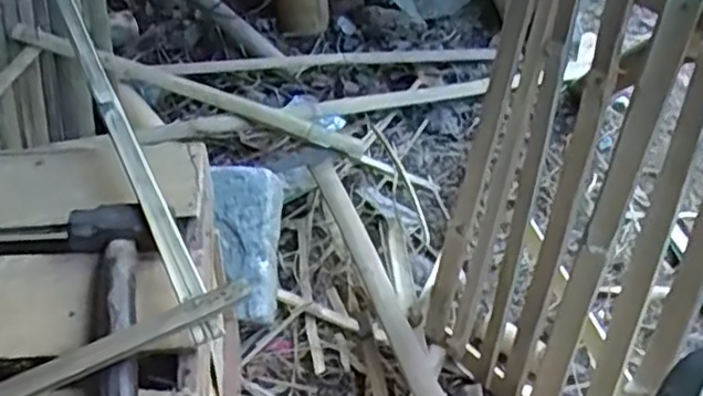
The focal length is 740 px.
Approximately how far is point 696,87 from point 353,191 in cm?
59.7

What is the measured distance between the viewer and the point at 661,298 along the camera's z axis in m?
0.665

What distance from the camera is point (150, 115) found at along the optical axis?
1.202 meters

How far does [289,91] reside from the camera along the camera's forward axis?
4.275 ft

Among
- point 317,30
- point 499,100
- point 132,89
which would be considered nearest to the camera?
point 499,100

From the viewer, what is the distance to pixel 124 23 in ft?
4.393

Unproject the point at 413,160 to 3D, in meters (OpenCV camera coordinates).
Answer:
(0.101, -0.060, 1.201)

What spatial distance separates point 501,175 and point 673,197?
22.3 cm

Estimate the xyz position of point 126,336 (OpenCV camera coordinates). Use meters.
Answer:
(-0.151, 0.093, 0.496)

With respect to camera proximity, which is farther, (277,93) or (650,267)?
(277,93)

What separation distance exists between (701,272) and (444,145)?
64.1 cm

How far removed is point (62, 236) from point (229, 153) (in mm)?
644

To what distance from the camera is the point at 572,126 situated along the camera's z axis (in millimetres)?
737

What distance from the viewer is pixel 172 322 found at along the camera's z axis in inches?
19.79

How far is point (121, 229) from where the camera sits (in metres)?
0.577

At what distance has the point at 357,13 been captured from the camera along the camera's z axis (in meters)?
1.438

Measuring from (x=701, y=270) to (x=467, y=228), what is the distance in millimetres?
300

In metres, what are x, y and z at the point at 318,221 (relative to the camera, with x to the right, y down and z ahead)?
(-0.048, 0.035, 1.101)

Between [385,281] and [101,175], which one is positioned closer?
[101,175]

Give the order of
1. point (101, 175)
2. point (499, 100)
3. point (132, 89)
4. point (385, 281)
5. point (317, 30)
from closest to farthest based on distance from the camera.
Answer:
1. point (101, 175)
2. point (499, 100)
3. point (385, 281)
4. point (132, 89)
5. point (317, 30)

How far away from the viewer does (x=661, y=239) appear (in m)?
0.657

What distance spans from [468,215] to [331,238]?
26.5 cm

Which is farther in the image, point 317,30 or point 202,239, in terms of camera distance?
point 317,30
